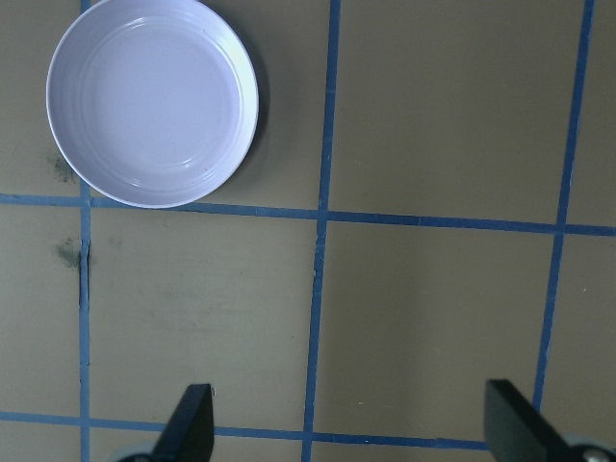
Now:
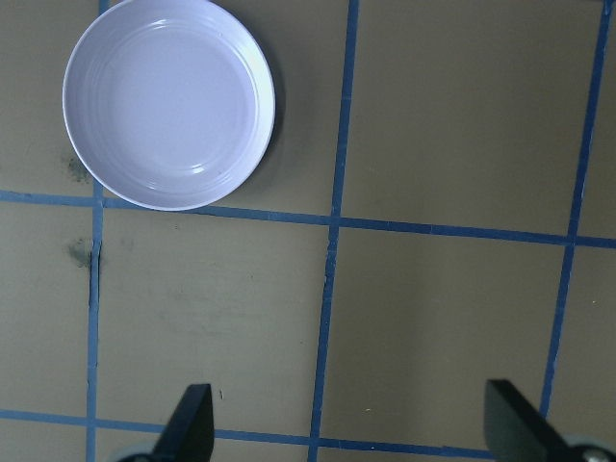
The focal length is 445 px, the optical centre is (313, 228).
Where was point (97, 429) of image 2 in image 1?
[91, 429]
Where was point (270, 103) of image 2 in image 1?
[254, 98]
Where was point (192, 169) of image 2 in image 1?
[178, 167]
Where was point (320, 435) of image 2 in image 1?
[314, 429]
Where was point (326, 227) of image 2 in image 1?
[314, 221]
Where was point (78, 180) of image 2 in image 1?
[65, 180]
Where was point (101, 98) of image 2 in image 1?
[85, 97]
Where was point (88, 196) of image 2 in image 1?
[75, 196]
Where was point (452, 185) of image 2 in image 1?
[439, 176]
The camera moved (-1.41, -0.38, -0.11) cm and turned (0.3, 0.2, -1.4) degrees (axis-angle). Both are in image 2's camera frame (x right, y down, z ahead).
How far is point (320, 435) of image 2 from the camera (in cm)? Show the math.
In image 1: (314, 429)
Lens distortion: small
With the camera's turn undone = (314, 429) rotated by (-0.3, -0.2, 1.4) degrees = (307, 432)
Shift in x = 307 - 320 = -13 px
Pixels from centre = 307 - 313 = -6 px
Depth = (focal length * move right - pixels from centre * move ahead) / shift = (445 * (-1.41) - (-6) * (-0.11)) / (-13) = (-627.45 - 0.66) / (-13) = -628.11 / (-13) = 48.3 cm
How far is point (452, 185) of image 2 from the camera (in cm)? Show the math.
In image 1: (439, 176)
Lens distortion: small
With the camera's turn undone = (439, 176) rotated by (-0.3, -0.2, 1.4) degrees = (438, 181)
Shift in x = 438 - 452 = -14 px
Pixels from centre = 438 - 313 = 125 px
Depth = (focal length * move right - pixels from centre * move ahead) / shift = (445 * (-1.41) - 125 * (-0.11)) / (-14) = (-627.45 - (-13.75)) / (-14) = -613.7 / (-14) = 43.8 cm
